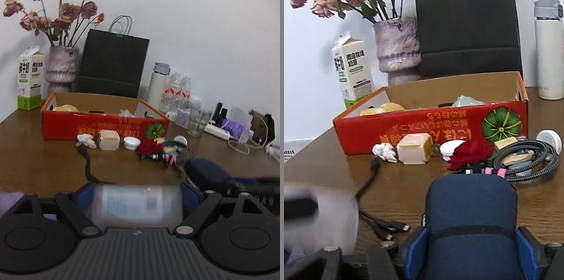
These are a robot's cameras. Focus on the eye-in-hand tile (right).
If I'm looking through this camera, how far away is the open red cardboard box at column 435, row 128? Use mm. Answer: About 396 millimeters
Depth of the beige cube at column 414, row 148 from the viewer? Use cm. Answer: About 37.6 centimeters
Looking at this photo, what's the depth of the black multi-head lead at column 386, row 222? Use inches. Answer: About 10.4 inches
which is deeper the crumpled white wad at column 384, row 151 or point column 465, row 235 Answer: The crumpled white wad at column 384, row 151
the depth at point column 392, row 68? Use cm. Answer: About 69.6 centimeters
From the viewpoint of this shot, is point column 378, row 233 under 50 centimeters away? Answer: Yes
